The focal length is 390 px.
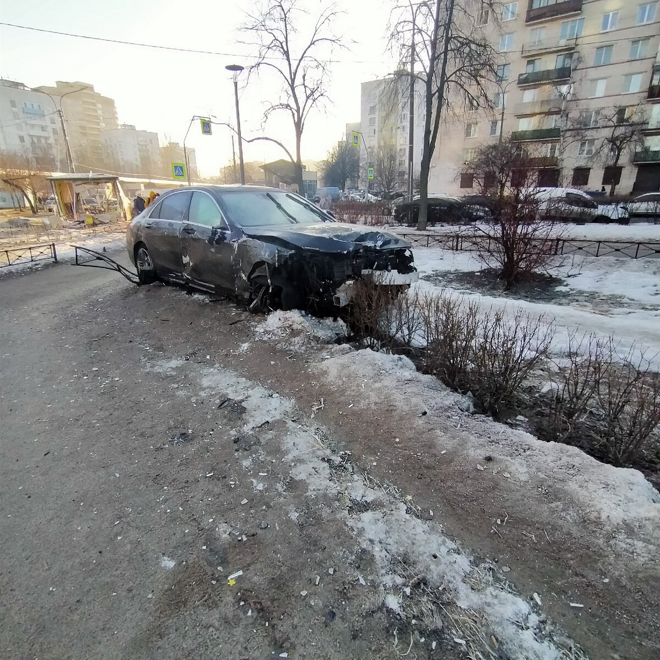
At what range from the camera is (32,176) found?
31641 mm

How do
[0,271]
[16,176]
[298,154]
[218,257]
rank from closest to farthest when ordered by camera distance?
[218,257], [0,271], [298,154], [16,176]

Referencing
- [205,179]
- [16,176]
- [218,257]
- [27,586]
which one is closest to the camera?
[27,586]

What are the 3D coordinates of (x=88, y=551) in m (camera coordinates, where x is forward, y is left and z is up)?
(1.94, 1.18, -1.09)

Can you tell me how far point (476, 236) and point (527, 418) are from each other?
7.64 metres

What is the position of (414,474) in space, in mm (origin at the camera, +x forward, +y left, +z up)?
(2348, -503, -863)

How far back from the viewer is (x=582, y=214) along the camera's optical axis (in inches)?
759

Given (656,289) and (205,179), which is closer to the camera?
(656,289)

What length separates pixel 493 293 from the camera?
25.2ft

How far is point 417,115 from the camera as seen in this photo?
2050 inches

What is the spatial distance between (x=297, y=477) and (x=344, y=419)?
678mm

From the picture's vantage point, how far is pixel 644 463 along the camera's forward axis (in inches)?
96.8

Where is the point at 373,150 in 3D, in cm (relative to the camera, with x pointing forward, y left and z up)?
(6594, -722, 2993)

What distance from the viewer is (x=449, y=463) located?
2.40m

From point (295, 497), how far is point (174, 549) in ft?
2.15

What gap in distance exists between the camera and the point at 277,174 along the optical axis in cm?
3559

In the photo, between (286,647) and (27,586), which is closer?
(286,647)

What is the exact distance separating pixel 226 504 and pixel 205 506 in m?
0.11

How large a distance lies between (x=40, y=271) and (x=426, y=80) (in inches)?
595

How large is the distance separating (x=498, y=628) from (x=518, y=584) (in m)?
0.25

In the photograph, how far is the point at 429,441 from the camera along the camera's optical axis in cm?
260

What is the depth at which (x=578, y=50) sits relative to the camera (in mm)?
34562

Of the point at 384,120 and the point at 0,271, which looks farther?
the point at 384,120
